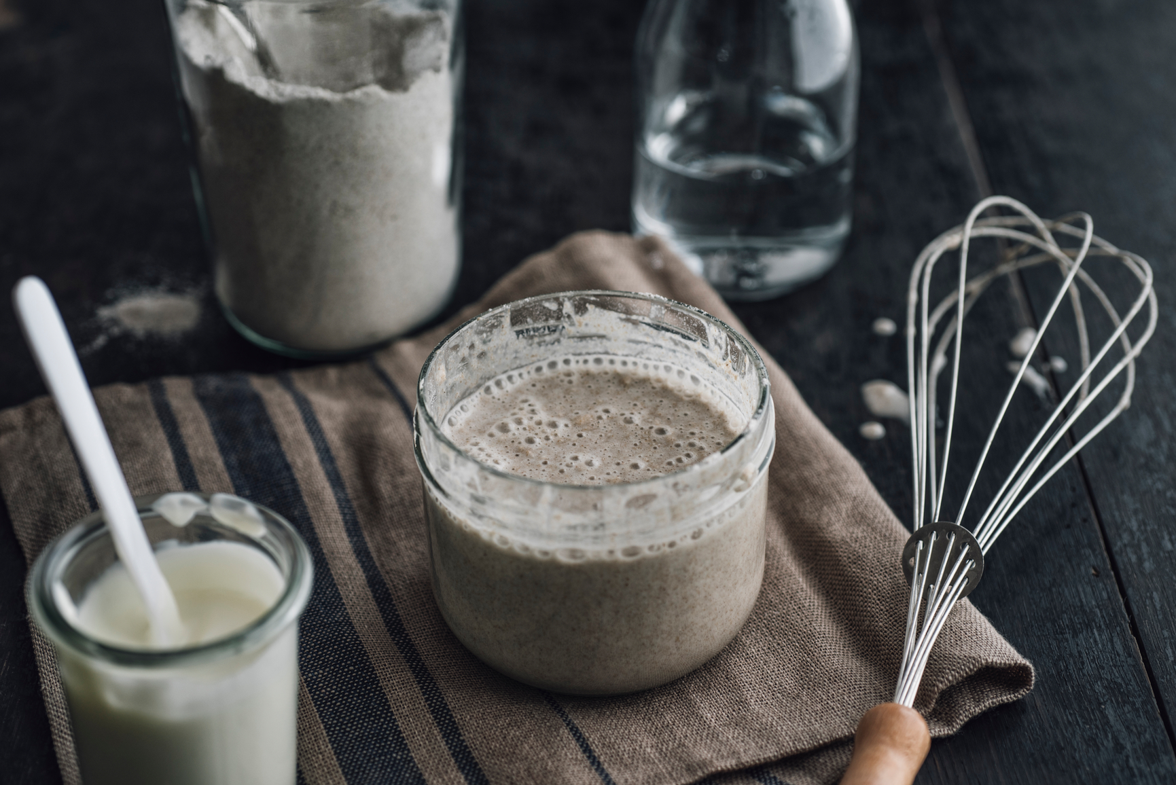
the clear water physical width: 78 millimeters
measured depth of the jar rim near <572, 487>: 458 millimeters
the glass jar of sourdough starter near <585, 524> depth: 464 millimeters
